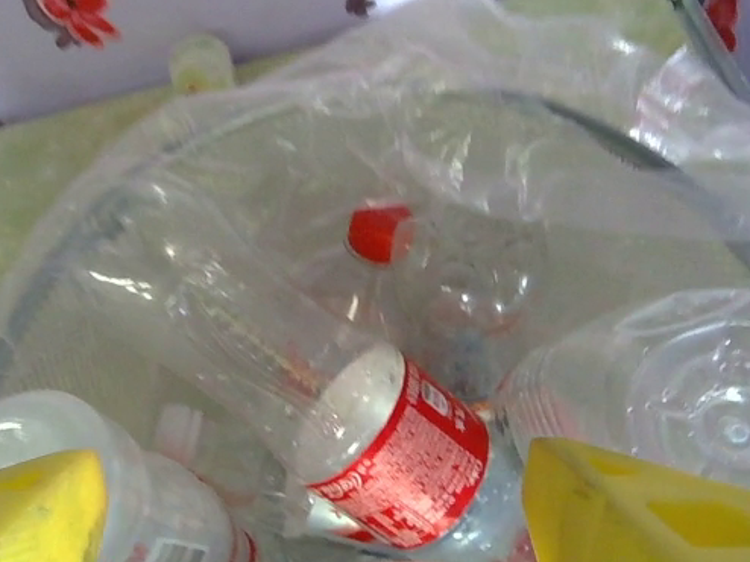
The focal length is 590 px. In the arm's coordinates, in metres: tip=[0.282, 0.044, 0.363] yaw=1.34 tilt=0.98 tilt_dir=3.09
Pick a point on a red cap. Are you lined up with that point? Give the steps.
Red cap: at (374, 225)
Where the gripper would land if lowered straight down: (411, 528)
Gap right in the image ≈ -0.005 m
Gap up in the image ≈ 0.125 m
Image right, in the arm's axes = (cos(yaw), sin(yaw)) = (cos(1.34), sin(1.34)) = (0.229, 0.973)
Image up, in the arm's axes = (-sin(yaw), cos(yaw)) = (-0.973, 0.229)
Move = gap right · image right + gap up · image up = -0.005 · (0.229, 0.973) + 0.125 · (-0.973, 0.229) = (-0.123, 0.024) m
New position = tip + move = (0.282, 0.044) + (-0.123, 0.024) = (0.159, 0.068) m
Distance to move = √((-0.123)² + 0.024²) = 0.125 m
Lined up (within 0.02 m)? 0.125 ≥ 0.02, so no
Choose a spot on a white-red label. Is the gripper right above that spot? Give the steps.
White-red label: at (410, 486)
Where the gripper would land if lowered straight down: (411, 528)
Gap right in the image ≈ 0.002 m
Gap up in the image ≈ 0.013 m
Image right, in the arm's axes = (cos(yaw), sin(yaw)) = (cos(1.34), sin(1.34)) = (0.229, 0.973)
Image up, in the arm's axes = (-sin(yaw), cos(yaw)) = (-0.973, 0.229)
Move = gap right · image right + gap up · image up = 0.002 · (0.229, 0.973) + 0.013 · (-0.973, 0.229) = (-0.012, 0.005) m
New position = tip + move = (0.282, 0.044) + (-0.012, 0.005) = (0.270, 0.049) m
Distance to move = √((-0.012)² + 0.005²) = 0.013 m
Lined up (within 0.02 m)? 0.013 < 0.02, so yes
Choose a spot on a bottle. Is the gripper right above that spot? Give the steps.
Bottle: at (170, 539)
Where the gripper would land if lowered straight down: (411, 528)
Gap right in the image ≈ -0.075 m
Gap up in the image ≈ -0.002 m
Image right, in the arm's axes = (cos(yaw), sin(yaw)) = (cos(1.34), sin(1.34)) = (0.229, 0.973)
Image up, in the arm's axes = (-sin(yaw), cos(yaw)) = (-0.973, 0.229)
Move = gap right · image right + gap up · image up = -0.075 · (0.229, 0.973) + (-0.002) · (-0.973, 0.229) = (-0.015, -0.073) m
New position = tip + move = (0.282, 0.044) + (-0.015, -0.073) = (0.267, -0.029) m
Distance to move = √((-0.015)² + (-0.073)²) = 0.075 m
Lined up (within 0.02 m)? 0.075 ≥ 0.02, so no
